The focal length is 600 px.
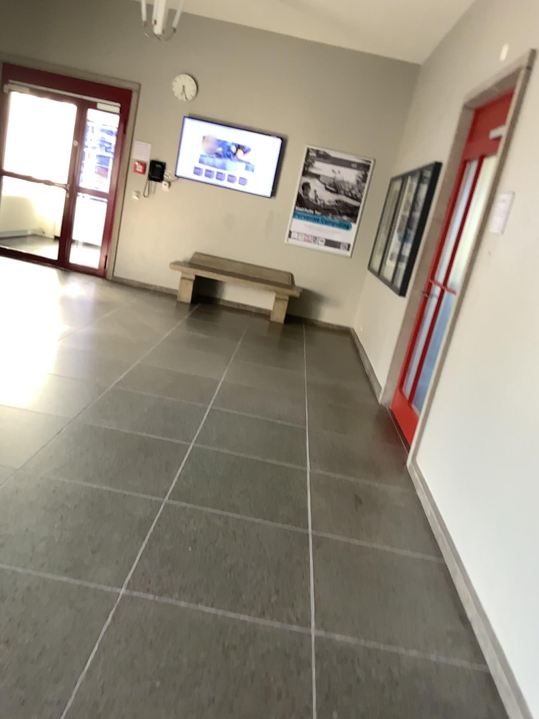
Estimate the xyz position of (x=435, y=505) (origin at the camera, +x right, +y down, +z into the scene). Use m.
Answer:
(0.87, 0.78, 3.14)

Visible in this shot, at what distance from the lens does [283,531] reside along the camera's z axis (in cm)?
273

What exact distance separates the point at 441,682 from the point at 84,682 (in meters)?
1.16

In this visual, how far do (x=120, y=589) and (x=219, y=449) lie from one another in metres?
1.41

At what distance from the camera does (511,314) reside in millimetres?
2711

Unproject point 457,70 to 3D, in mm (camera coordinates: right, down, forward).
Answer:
(1499, -2302, 4781)

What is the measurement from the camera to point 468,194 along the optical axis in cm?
401

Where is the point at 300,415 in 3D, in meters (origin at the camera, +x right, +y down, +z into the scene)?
(0.22, 0.42, 4.34)

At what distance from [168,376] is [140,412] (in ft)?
2.75

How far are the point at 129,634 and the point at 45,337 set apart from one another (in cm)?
338

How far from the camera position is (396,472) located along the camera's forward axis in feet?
12.1

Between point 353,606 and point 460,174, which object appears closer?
point 353,606

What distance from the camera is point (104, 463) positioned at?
2.98 metres

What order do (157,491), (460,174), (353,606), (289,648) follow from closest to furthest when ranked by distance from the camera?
(289,648), (353,606), (157,491), (460,174)

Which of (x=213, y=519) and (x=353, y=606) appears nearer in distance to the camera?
(x=353, y=606)

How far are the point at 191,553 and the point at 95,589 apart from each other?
1.43ft

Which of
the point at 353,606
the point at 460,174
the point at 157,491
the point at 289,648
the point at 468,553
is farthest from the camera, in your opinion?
the point at 460,174

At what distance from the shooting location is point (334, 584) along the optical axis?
242cm

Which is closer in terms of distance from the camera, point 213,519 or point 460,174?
point 213,519

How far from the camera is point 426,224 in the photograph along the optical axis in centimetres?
491

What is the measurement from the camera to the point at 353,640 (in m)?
2.12

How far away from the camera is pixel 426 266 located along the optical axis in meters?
4.66

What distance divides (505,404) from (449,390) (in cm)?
79
